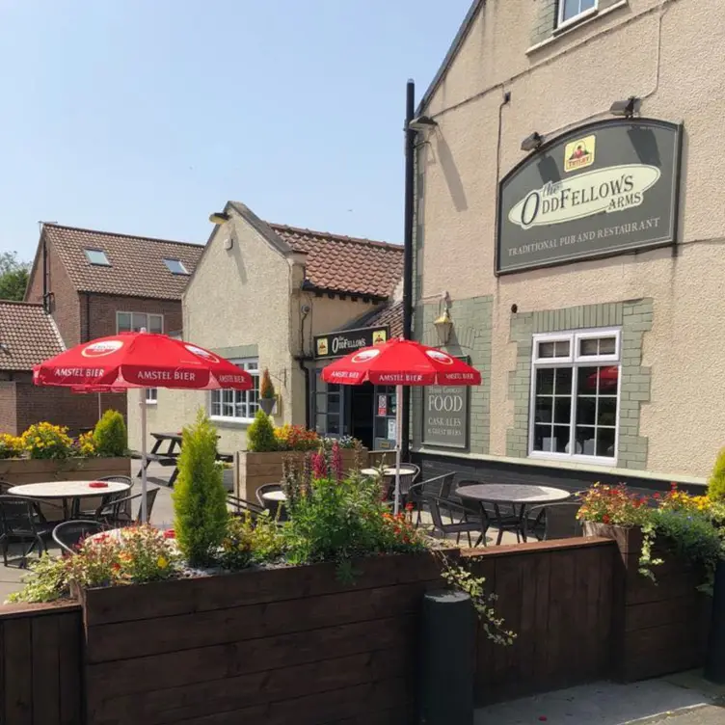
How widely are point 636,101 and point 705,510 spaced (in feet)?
15.8

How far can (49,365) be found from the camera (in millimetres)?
5801

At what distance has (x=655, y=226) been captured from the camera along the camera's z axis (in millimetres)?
7270

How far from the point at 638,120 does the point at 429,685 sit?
6615 mm

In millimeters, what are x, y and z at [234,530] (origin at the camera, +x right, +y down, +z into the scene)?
(-705, 928, 3586)

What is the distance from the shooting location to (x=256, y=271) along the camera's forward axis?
46.0ft

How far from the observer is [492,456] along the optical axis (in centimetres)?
911

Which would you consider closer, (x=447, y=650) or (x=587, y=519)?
(x=447, y=650)

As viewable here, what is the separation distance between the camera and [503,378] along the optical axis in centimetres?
903

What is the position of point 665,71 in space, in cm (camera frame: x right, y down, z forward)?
(337, -323, 723)

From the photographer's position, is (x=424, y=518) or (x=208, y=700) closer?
(x=208, y=700)

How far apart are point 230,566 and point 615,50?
24.3ft

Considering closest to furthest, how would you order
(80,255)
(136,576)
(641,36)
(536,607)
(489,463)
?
(136,576) → (536,607) → (641,36) → (489,463) → (80,255)

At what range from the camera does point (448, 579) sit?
378 centimetres

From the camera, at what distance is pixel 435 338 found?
1018 cm

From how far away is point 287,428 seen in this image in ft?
35.8

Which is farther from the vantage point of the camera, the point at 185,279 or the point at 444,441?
the point at 185,279

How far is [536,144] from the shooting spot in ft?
28.1

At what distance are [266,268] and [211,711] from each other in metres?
11.1

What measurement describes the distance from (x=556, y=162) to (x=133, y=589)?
743 centimetres

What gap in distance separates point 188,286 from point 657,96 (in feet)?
41.8

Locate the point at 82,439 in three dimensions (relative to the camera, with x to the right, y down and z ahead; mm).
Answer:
(-3975, 1088, 9227)

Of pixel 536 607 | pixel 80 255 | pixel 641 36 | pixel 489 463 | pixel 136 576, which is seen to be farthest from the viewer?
pixel 80 255
